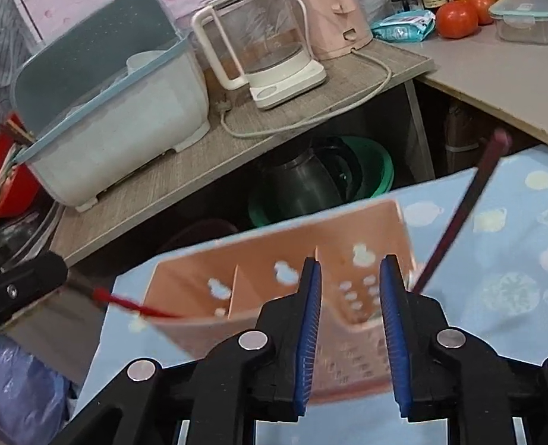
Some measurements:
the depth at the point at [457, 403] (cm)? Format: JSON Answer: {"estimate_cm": 5.9}
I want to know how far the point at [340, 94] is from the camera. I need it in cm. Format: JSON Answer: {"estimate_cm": 55.8}
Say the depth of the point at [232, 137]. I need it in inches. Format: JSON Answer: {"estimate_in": 24.3}
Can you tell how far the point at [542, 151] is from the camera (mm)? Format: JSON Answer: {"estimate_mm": 365}
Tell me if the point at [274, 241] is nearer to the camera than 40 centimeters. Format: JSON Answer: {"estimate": true}
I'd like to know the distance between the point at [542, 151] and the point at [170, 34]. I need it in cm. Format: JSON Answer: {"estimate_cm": 67.9}
